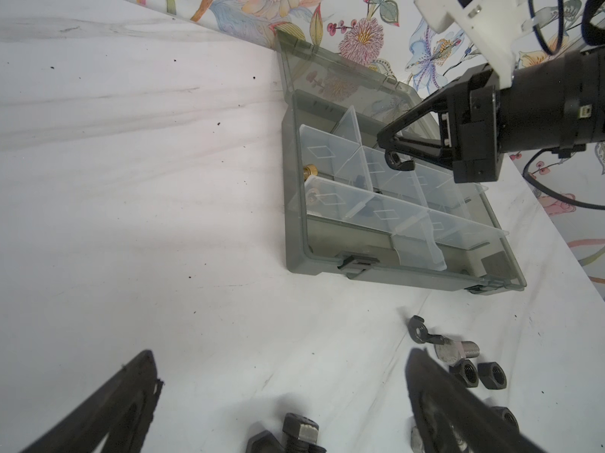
What is the depth value of the point at (129, 406), in millimeters? A rough figure will do. -> about 76 mm
How much distance separates the camera from the point at (584, 194), in millimeters? A rough figure will do. -> about 582 mm
What's the z-distance of the point at (452, 369) from the camera, in millimeters? A rough figure will do. -> about 261 mm
Quick one: depth of the point at (509, 336), in millimeters? A rough figure will do. -> about 343 mm
